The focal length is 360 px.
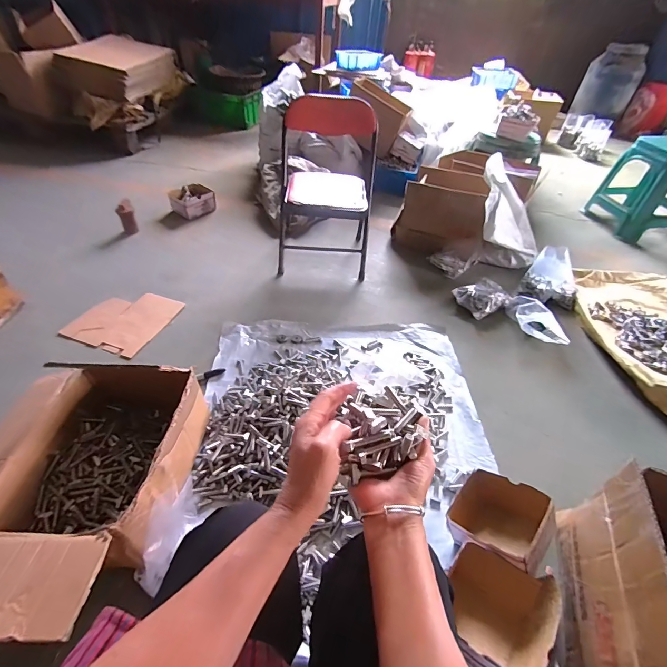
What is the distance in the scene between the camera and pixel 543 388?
42.15 inches

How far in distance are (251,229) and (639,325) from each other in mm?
1542

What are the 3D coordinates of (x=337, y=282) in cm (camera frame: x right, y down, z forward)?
(1.7, -19.1, 132.9)

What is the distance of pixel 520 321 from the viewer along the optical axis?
1.14 m

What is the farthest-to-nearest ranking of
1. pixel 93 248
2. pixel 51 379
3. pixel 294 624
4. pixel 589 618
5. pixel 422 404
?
pixel 93 248
pixel 422 404
pixel 51 379
pixel 589 618
pixel 294 624

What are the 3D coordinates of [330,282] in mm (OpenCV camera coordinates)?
(-11, -187, 1317)

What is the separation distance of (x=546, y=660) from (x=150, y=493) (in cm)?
63.5

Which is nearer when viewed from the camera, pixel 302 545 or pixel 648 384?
pixel 302 545

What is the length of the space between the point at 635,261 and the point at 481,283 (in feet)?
3.23

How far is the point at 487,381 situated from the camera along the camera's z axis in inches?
43.11

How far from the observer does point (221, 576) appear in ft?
0.89

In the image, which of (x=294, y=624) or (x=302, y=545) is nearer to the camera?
(x=294, y=624)

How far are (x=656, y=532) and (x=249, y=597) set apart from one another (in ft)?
1.81

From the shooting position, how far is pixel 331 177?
4.544 ft

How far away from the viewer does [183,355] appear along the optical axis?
103.9 cm

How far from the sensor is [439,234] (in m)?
1.47

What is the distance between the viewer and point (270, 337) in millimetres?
1103

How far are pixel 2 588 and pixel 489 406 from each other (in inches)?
42.54

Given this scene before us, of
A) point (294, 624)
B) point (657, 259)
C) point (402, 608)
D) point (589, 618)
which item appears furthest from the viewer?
point (657, 259)

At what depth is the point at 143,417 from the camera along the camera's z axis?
82.2 cm

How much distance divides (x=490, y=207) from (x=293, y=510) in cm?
130.2

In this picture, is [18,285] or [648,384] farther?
[18,285]

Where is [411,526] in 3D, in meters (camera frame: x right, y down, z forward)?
(0.074, 0.183, 0.339)
